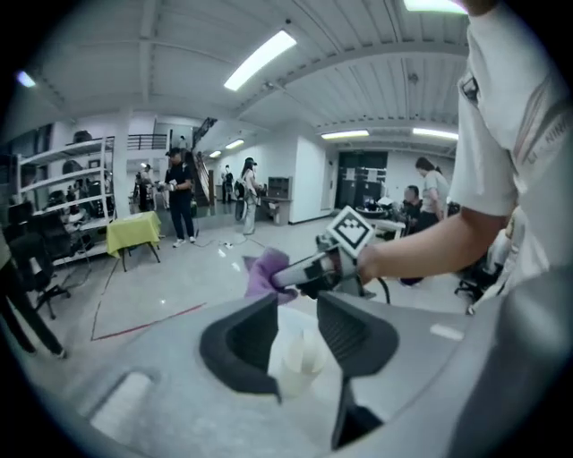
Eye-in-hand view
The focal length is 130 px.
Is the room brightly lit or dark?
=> Brightly lit by ceiling lights
Measure how far pixel column 184, row 128 and pixel column 236, row 266 are from each other. (Unit: m) A rough figure will do. Leave out the unit.
=> 7.6
How far off is the cloth @ column 264, row 272 from whoever took this picture? (Unit: m) A rough figure will do. Leave out the unit.
=> 0.2
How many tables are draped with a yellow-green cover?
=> One
Farther one, pixel column 386, row 258 or pixel column 197, row 300?
=> pixel column 197, row 300
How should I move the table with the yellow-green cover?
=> Hold it by its frame rather than pulling on the cover, so the cloth doesn't slip off.
